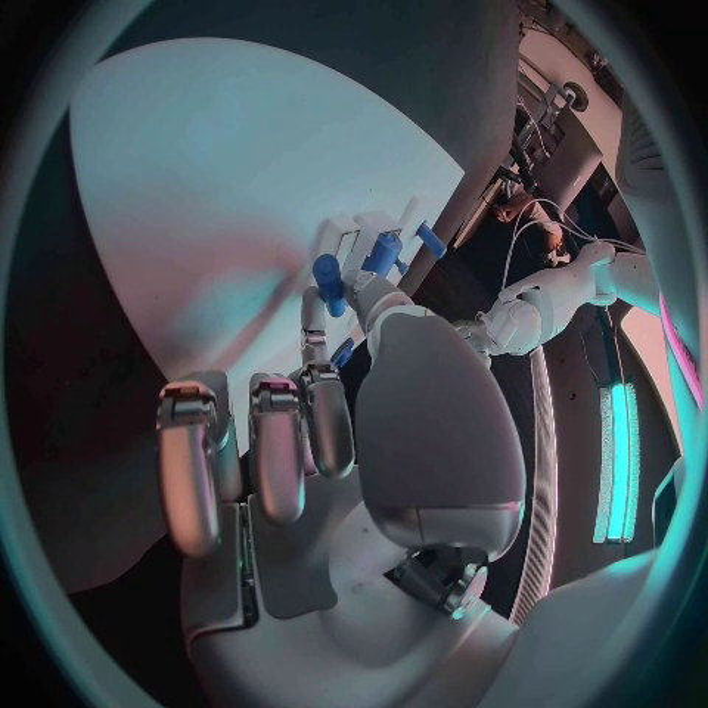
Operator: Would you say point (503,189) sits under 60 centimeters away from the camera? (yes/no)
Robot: No.
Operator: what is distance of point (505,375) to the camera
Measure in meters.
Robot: Roughly 1.607 meters from the viewpoint.
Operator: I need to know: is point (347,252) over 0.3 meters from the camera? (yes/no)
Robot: No.
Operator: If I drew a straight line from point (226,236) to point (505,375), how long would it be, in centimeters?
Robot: Close to 223.7 centimeters.
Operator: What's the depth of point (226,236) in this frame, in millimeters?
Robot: Around 70 millimeters.
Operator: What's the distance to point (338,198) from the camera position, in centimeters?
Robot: 10.7 centimeters or so.
